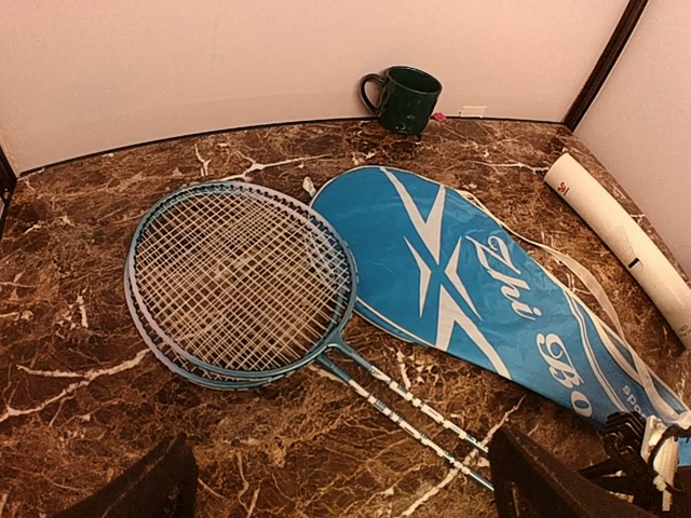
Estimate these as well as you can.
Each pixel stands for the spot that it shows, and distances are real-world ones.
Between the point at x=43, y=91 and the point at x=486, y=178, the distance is 25.9 in.
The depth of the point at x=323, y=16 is 17.1 in.
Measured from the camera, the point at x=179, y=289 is 13.5 in away.
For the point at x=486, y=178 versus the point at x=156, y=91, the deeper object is the point at x=486, y=178.
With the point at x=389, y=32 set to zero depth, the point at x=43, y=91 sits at -5.2 in.
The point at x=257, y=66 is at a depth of 18.2 in.
